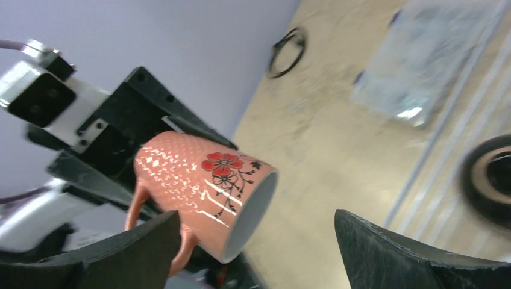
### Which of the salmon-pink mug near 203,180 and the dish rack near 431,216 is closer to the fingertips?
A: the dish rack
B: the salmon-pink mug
B

